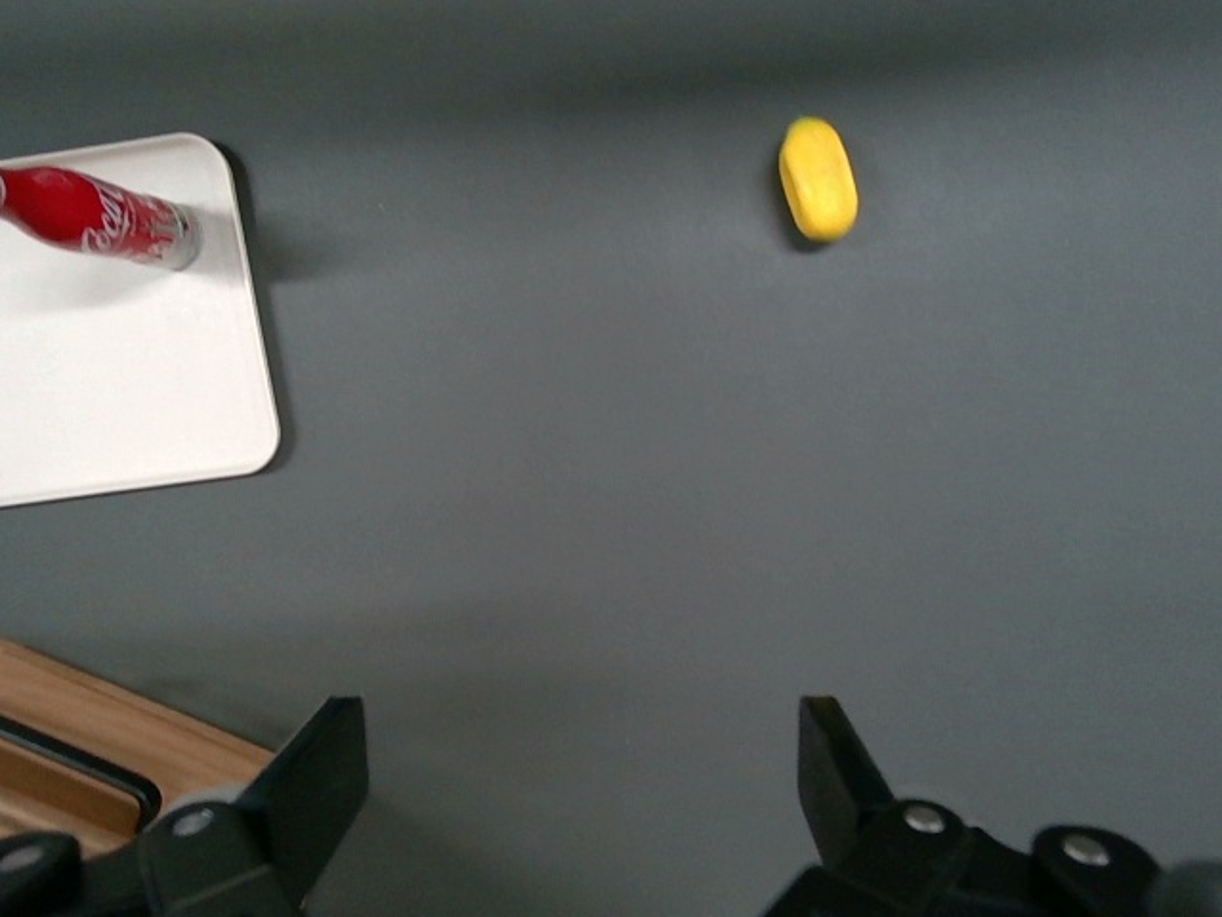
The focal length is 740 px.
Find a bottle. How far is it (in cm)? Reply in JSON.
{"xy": [65, 209], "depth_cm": 45.1}
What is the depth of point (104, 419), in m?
0.59
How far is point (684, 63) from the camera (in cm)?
55.2
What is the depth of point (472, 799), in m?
0.62
